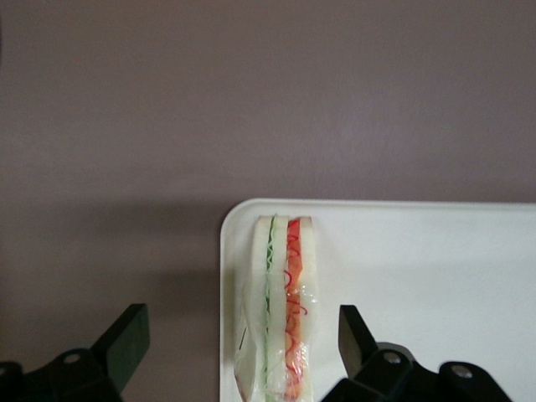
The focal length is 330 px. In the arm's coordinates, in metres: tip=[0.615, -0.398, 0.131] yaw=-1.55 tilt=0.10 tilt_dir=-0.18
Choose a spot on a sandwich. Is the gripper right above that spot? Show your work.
Sandwich: at (280, 301)
Going straight down, the gripper lands at: (252, 264)
Gap right in the picture ≈ 0.021 m
Gap up in the picture ≈ -0.021 m
Picture right, in the arm's axes = (cos(yaw), sin(yaw)) = (cos(-1.55), sin(-1.55)) = (0.021, -1.000)
Picture up, in the arm's axes = (-sin(yaw), cos(yaw)) = (1.000, 0.021)
Move = gap right × picture right + gap up × picture up = 0.021 × (0.021, -1.000) + (-0.021) × (1.000, 0.021) = (-0.021, -0.021) m
Target = tip + move = (0.615, -0.398) + (-0.021, -0.021) = (0.594, -0.419) m
Length of the move = √((-0.021)² + (-0.021)²) = 0.030 m
Lined up (within 0.02 m)? 0.030 ≥ 0.02, so no
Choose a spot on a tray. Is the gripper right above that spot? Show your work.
Tray: at (435, 252)
Going straight down, the gripper lands at: (252, 264)
Gap right in the picture ≈ 0.168 m
Gap up in the picture ≈ -0.003 m
Picture right, in the arm's axes = (cos(yaw), sin(yaw)) = (cos(-1.55), sin(-1.55)) = (0.021, -1.000)
Picture up, in the arm's axes = (-sin(yaw), cos(yaw)) = (1.000, 0.021)
Move = gap right × picture right + gap up × picture up = 0.168 × (0.021, -1.000) + (-0.003) × (1.000, 0.021) = (0.001, -0.168) m
Target = tip + move = (0.615, -0.398) + (0.001, -0.168) = (0.616, -0.566) m
Length of the move = √(0.001² + (-0.168)²) = 0.168 m
Lined up (within 0.02 m)? 0.168 ≥ 0.02, so no
